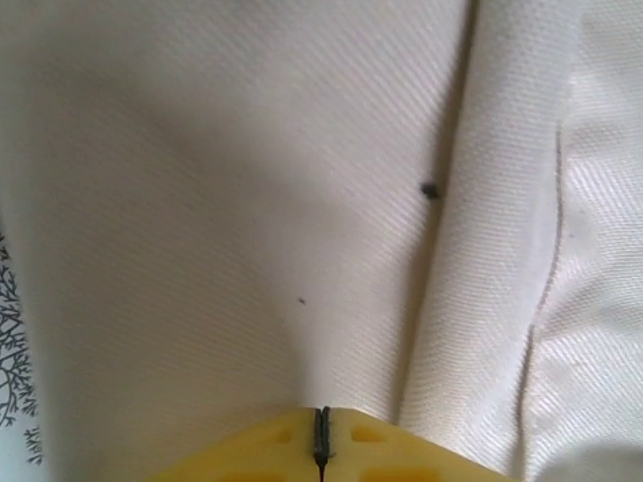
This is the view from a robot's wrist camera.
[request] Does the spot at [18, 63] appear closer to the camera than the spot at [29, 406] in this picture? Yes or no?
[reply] yes
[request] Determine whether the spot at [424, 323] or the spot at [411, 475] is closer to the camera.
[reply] the spot at [411, 475]
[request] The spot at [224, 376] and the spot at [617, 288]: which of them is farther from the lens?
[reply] the spot at [617, 288]
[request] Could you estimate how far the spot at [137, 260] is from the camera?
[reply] approx. 4.0 inches
